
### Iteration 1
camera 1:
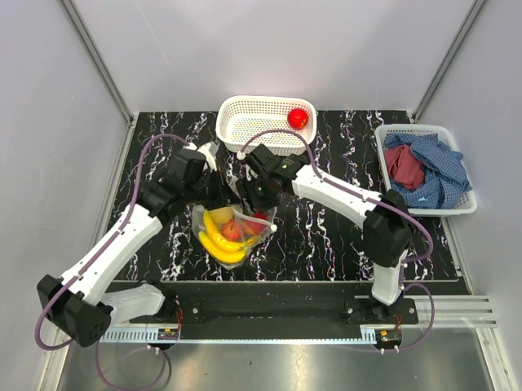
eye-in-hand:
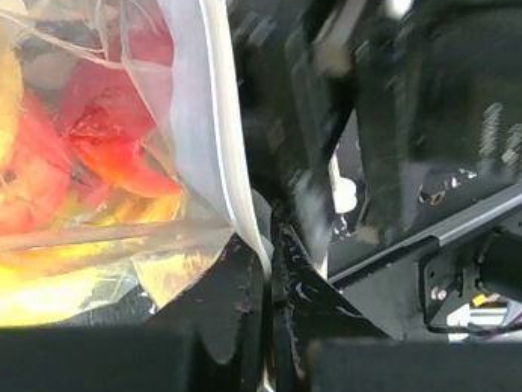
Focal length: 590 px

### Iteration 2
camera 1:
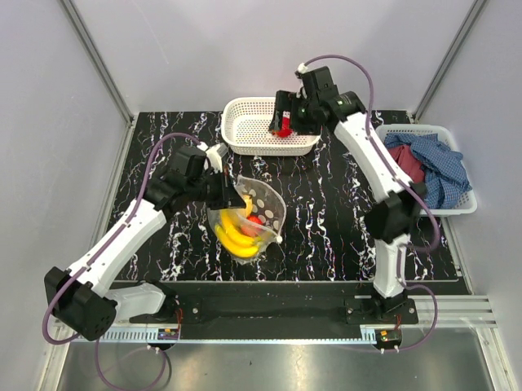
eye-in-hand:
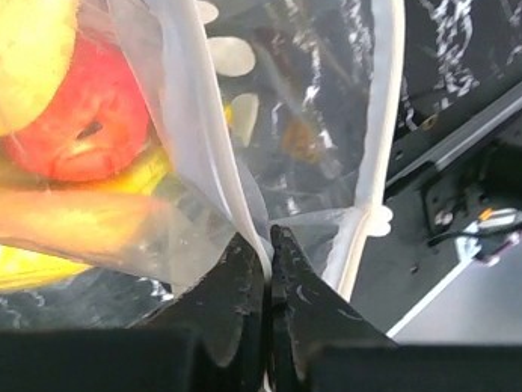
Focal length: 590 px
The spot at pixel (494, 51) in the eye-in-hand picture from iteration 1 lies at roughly 0.13 metres from the camera.
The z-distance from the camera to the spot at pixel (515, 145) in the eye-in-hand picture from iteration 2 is 0.55 metres.
